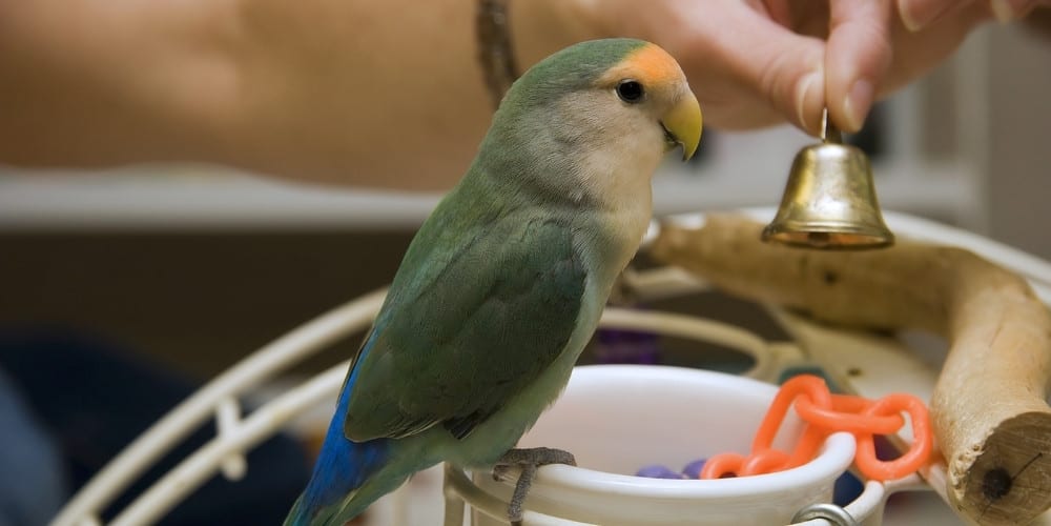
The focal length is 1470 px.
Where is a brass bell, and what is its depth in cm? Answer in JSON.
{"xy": [829, 199], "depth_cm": 33.6}
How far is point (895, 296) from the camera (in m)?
0.388
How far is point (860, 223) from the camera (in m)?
0.334
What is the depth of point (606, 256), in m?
0.315
